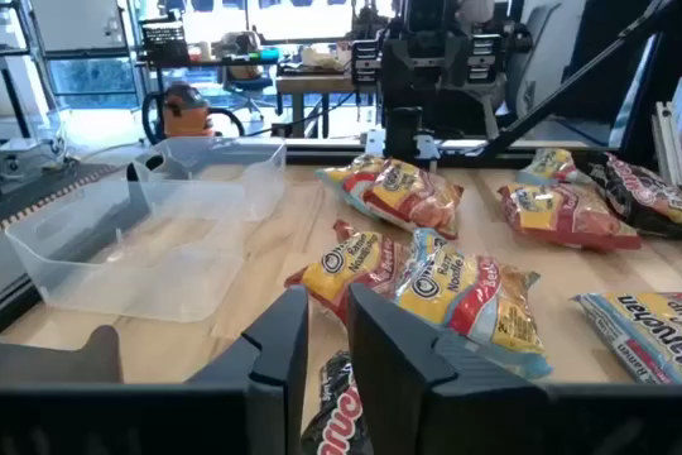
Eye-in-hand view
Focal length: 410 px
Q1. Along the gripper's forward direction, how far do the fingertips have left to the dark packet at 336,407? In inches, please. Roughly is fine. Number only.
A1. 3

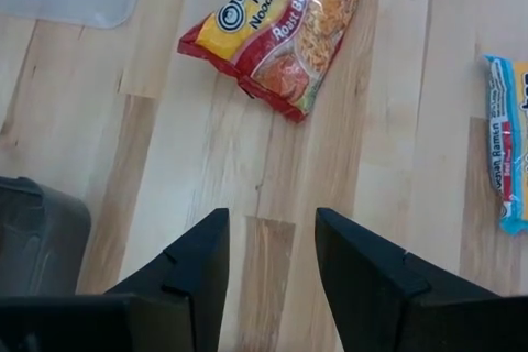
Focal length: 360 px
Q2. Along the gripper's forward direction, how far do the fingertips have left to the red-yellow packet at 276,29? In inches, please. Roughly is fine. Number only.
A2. 8

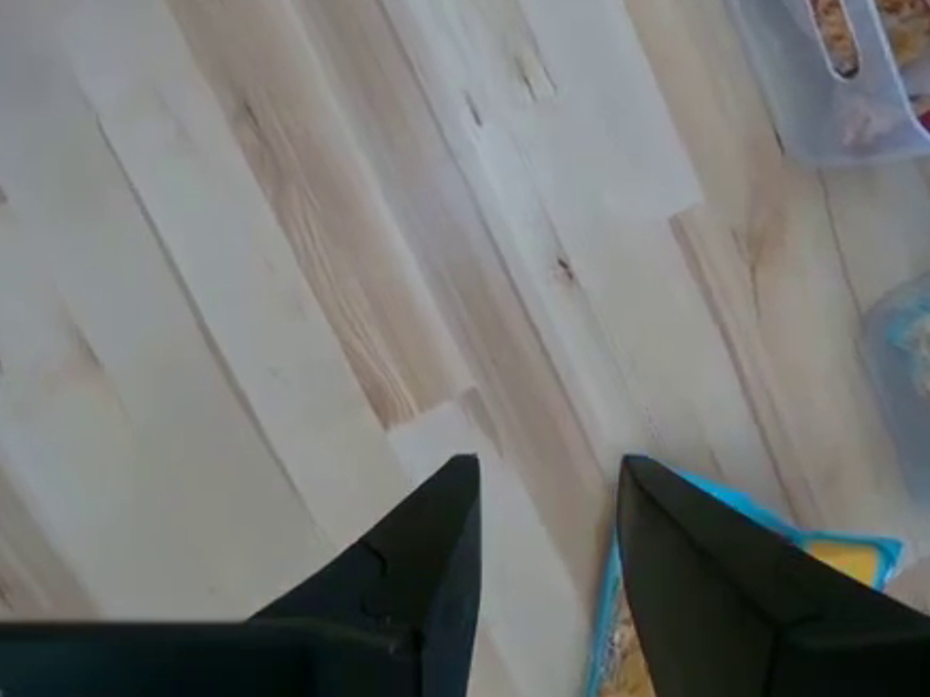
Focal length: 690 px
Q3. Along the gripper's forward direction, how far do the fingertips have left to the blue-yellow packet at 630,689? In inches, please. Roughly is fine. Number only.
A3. 6

